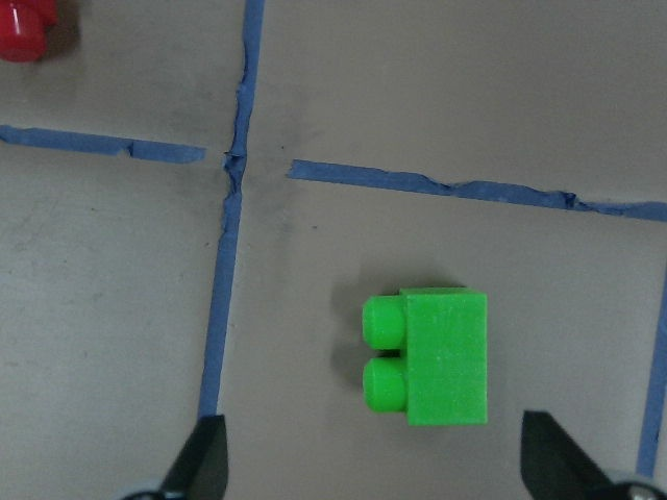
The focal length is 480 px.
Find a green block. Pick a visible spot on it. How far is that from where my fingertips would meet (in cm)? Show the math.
Where the fingertips would meet: at (371, 424), depth ≈ 16.0 cm
Green block: at (434, 382), depth ≈ 22.8 cm
Forward = object depth − fingertip depth = 22.8 − 16.0 = 6.8 cm
Right of the fingertips ≈ 3.4 cm
Down from the fingertips ≈ 0.5 cm
Straight-line distance = √(forward² + right² + down²) = √(6.8² + 3.4² + 0.5²) = 7.6 cm
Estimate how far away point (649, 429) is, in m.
0.264
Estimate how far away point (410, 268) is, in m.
0.261
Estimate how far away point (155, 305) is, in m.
0.264
